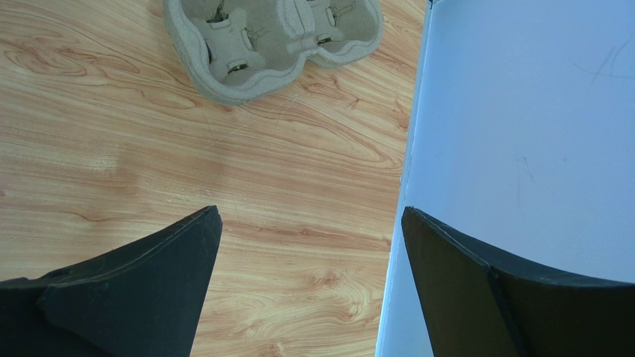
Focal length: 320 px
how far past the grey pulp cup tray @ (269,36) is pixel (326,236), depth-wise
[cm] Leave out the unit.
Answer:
9.6
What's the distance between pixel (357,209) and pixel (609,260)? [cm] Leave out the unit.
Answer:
25.8
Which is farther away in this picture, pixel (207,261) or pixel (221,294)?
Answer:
pixel (221,294)
